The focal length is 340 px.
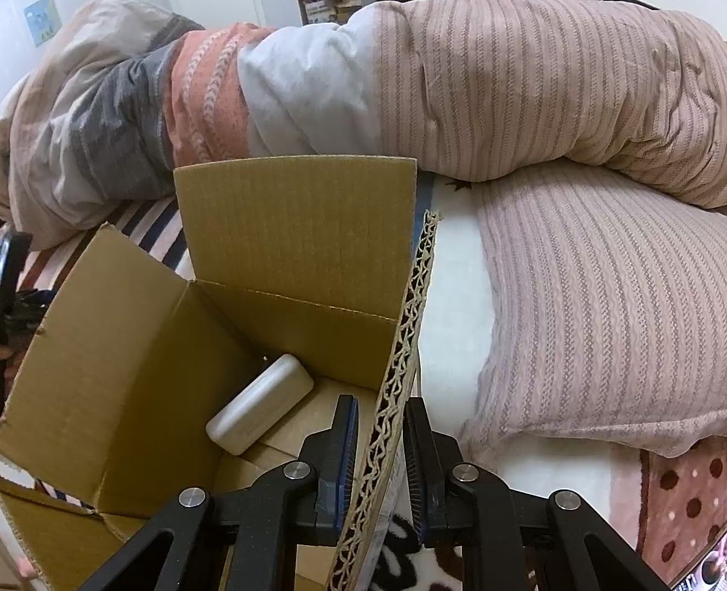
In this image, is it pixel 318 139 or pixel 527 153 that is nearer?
pixel 527 153

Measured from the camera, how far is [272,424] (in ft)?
0.729

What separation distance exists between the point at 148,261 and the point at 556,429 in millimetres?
255

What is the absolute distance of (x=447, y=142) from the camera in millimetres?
274

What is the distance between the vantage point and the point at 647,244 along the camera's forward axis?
0.170 m

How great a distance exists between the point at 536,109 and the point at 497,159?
0.070 m

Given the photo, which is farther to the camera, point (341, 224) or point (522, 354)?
point (522, 354)

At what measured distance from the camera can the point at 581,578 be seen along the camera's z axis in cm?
3.6

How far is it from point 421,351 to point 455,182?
0.213 meters

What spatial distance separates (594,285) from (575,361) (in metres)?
0.050

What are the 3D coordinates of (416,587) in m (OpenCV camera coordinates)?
(0.033, 0.184, 0.154)

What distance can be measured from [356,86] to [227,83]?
0.149 meters

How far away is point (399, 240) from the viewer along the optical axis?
0.130 metres

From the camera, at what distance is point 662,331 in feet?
0.450

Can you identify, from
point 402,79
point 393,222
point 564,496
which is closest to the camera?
point 564,496

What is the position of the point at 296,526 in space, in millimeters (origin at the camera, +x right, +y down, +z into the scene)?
(-15, 51, 62)

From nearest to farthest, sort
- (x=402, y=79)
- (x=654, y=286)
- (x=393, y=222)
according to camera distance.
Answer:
(x=393, y=222) → (x=654, y=286) → (x=402, y=79)

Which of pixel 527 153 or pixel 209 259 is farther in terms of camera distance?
pixel 527 153

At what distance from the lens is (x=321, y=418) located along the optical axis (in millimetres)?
224

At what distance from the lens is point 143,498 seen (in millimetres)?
142

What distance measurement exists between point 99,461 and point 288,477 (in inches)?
5.43

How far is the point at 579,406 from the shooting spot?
0.498ft

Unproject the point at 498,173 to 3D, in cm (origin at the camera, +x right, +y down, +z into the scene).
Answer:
(12.9, -12.0, 29.5)
